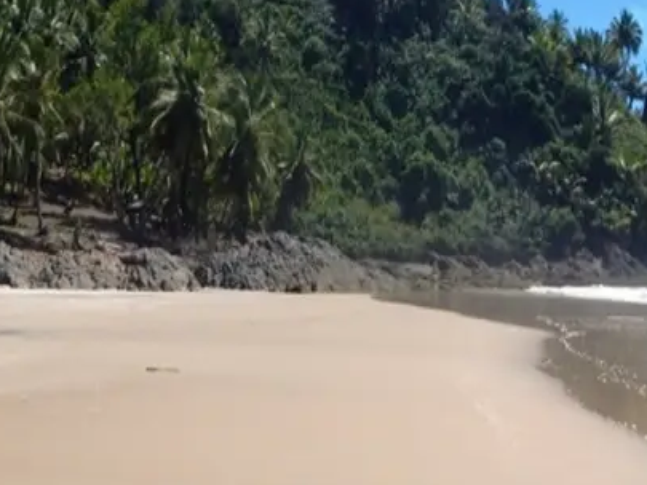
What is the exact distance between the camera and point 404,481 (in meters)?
8.09

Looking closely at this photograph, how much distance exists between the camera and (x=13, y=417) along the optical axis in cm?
947

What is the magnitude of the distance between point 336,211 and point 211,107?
1978 cm

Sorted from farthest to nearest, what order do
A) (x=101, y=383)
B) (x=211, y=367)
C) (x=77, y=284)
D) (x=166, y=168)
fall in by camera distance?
(x=166, y=168) → (x=77, y=284) → (x=211, y=367) → (x=101, y=383)

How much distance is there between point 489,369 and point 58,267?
73.9 feet

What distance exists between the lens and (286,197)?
61.2 m

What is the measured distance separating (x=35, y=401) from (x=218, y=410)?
185 centimetres

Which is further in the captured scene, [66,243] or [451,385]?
[66,243]

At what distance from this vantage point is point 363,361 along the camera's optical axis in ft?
56.4

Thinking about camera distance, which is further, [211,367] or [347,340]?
[347,340]

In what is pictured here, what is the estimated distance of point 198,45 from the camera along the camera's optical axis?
6533cm

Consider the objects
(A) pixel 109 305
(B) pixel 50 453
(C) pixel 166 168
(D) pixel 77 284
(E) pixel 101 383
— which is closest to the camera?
(B) pixel 50 453

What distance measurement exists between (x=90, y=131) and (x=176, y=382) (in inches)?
1723

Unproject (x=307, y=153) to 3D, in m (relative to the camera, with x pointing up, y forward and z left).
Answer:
(5.24, 61.38, 0.96)

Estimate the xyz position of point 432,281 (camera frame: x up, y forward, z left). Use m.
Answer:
(-2.34, 64.15, -6.55)

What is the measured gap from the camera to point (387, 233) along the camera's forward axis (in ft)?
223

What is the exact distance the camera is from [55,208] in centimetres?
5429

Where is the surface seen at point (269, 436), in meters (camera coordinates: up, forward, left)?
(-1.74, 9.48, 0.49)

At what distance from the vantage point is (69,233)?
4588cm

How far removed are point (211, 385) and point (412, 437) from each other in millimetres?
3530

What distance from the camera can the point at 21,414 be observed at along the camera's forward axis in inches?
382

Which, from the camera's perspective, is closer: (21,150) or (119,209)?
(21,150)

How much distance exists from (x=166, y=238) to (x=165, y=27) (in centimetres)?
2667
